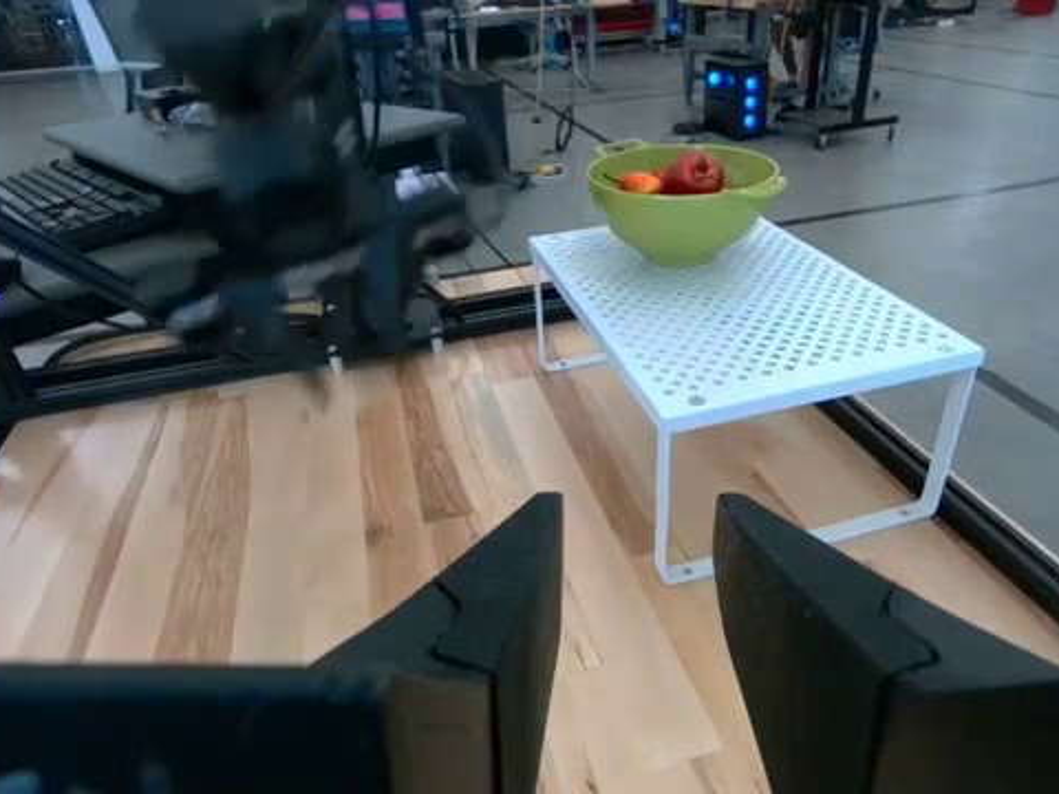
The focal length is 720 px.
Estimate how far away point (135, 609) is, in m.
0.476
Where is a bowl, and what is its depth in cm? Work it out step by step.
Location: (676, 228)
Edges: (595, 199), (760, 210)
Span in the image = sqrt((760 - 595)**2 + (210 - 199)**2) = 165 px
Actual span ~ 12.4 cm
Depth = focal length * actual span / span in the image = 720 * 12.4 / 165 = 54.1 cm
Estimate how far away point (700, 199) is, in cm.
50.4
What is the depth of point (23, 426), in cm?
67.7
